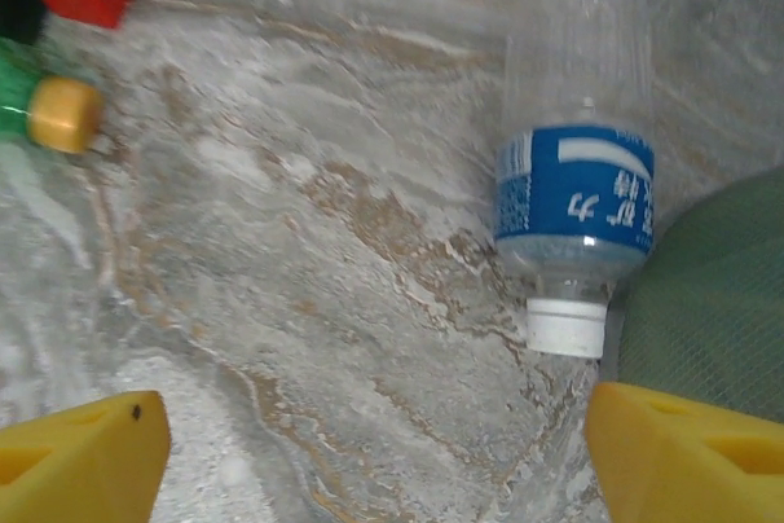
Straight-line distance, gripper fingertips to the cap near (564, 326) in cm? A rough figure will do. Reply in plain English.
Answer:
Distance from the claw tips to the cap near (564, 326) is estimated at 13 centimetres.
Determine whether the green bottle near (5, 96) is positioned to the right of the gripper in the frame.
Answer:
Nope
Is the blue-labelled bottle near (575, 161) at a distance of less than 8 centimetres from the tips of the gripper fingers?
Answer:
Nope
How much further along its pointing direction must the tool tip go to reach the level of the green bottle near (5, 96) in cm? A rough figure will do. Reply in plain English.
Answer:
For the fingertips to be even with the green bottle near (5, 96), the arm must advance 13 centimetres.
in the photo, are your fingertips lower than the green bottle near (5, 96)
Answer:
Yep.
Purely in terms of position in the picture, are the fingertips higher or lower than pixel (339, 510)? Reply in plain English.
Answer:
The fingertips are higher in the picture.
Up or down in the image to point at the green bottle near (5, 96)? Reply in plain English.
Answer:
To line up on the green bottle near (5, 96), the camera view shows the gripper should go up.
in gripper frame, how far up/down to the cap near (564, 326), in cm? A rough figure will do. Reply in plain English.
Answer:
The up/down move of the end effector in its own frame that lines it up with the cap near (564, 326) is 5 centimetres down.
